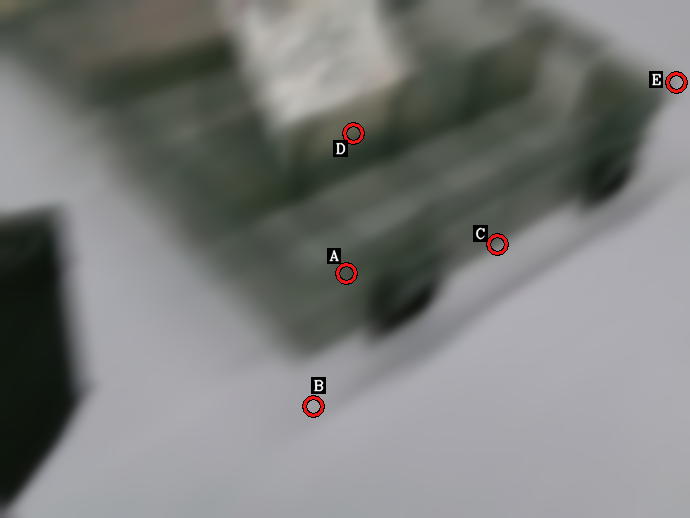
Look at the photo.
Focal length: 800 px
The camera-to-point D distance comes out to 30.9 centimetres.
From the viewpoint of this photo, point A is 23.8 centimetres away.
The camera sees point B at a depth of 24.6 centimetres.
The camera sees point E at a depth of 41.0 centimetres.
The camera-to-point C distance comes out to 30.2 centimetres.
